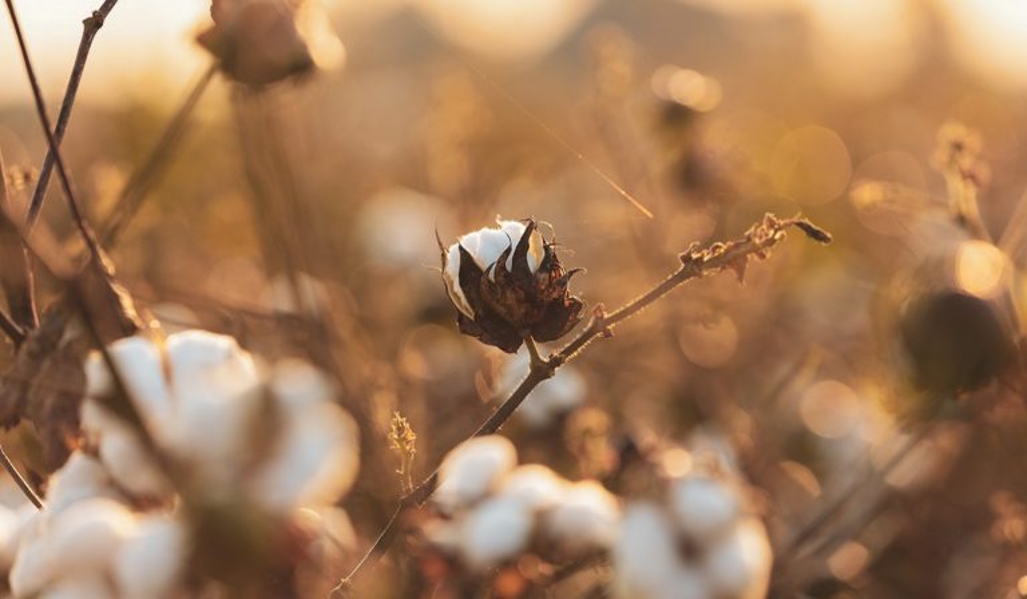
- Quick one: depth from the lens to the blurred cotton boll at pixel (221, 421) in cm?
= 48.9
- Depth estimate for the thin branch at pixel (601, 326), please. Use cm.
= 62.6
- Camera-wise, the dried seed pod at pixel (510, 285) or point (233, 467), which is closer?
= point (233, 467)
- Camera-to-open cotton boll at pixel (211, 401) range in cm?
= 49.2
